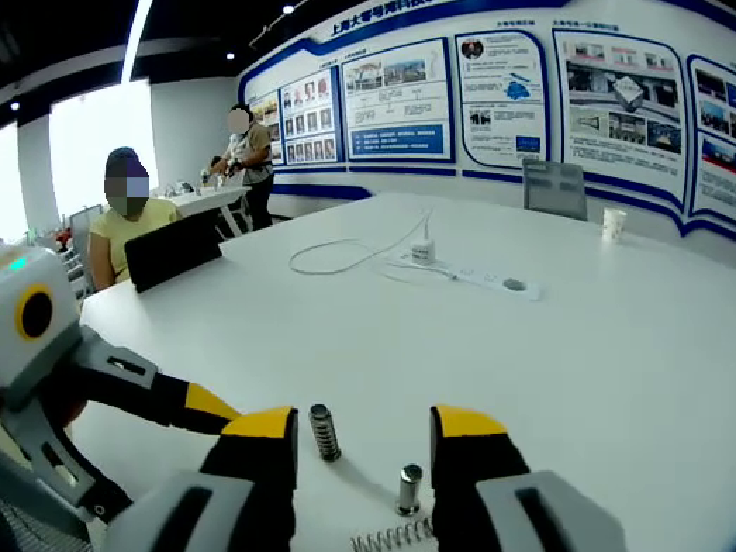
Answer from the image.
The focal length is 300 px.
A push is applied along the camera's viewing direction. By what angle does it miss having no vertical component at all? 25 deg
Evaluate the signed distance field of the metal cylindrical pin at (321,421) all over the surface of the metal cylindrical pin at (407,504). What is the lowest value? 61 mm
